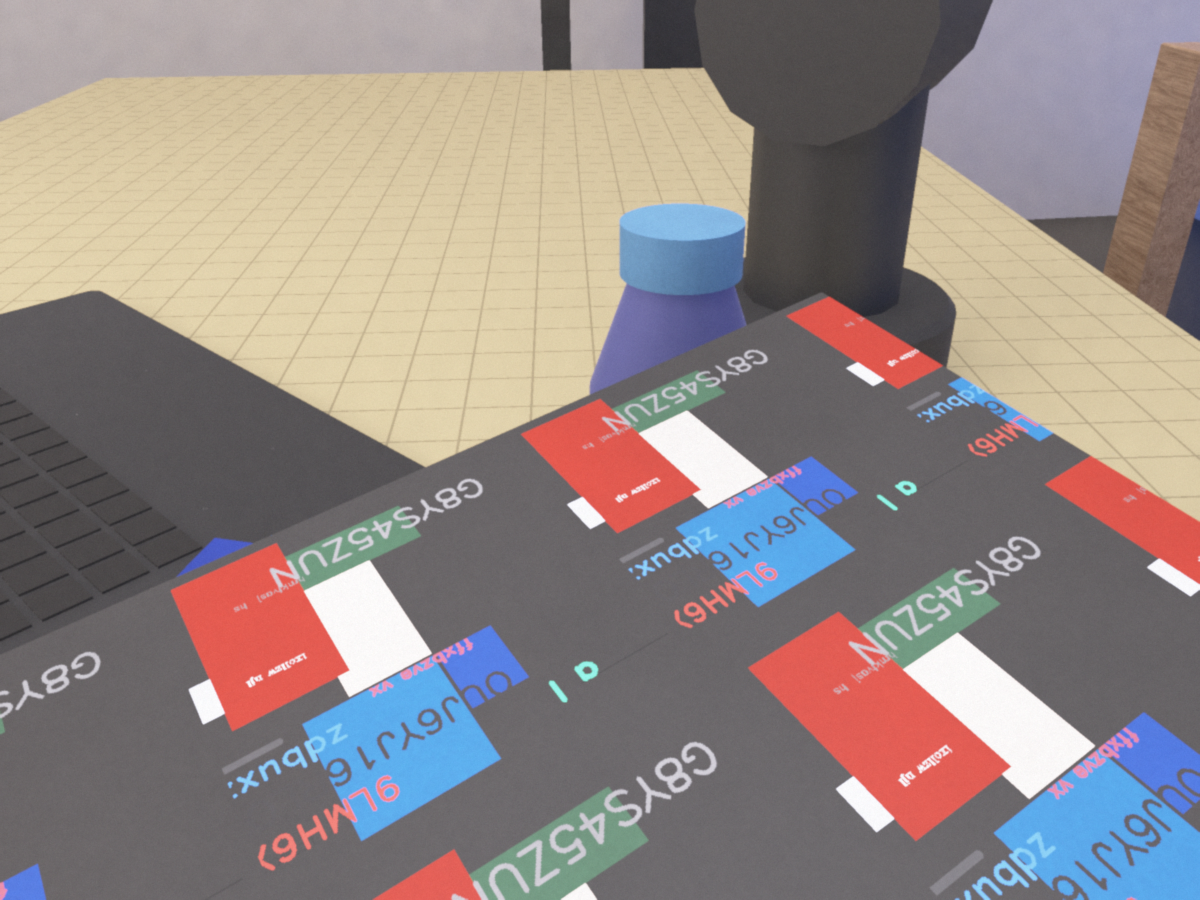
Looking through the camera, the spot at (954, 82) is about three hundred twenty-three centimetres away.
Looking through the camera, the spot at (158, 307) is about fifty-eight centimetres away.
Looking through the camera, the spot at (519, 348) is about fifty-two centimetres away.
